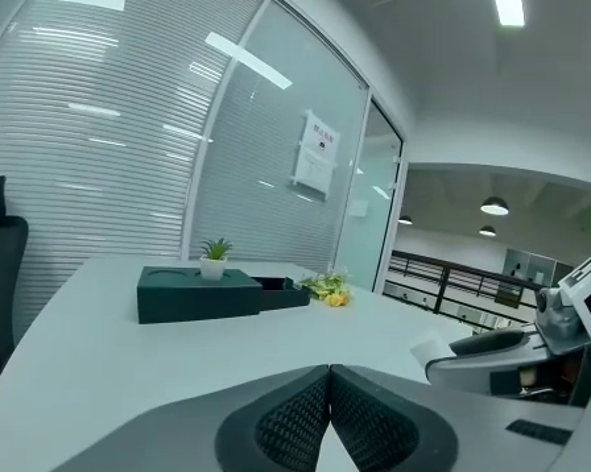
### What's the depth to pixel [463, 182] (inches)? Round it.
Roughly 119 inches

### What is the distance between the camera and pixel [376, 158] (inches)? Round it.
Roughly 80 inches

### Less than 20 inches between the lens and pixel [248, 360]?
Yes

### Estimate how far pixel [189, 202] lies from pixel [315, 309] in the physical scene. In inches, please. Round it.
Roughly 29 inches

